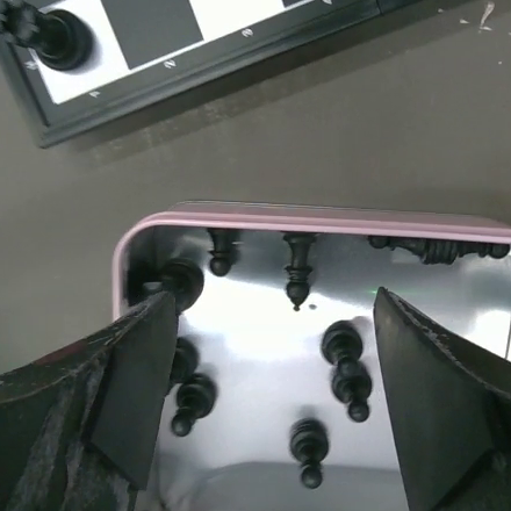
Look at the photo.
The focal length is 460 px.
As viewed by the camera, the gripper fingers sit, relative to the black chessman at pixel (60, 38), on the right.
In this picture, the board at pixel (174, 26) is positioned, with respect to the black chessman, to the right.
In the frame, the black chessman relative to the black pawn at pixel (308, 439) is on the left.
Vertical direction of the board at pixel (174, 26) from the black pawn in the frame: up
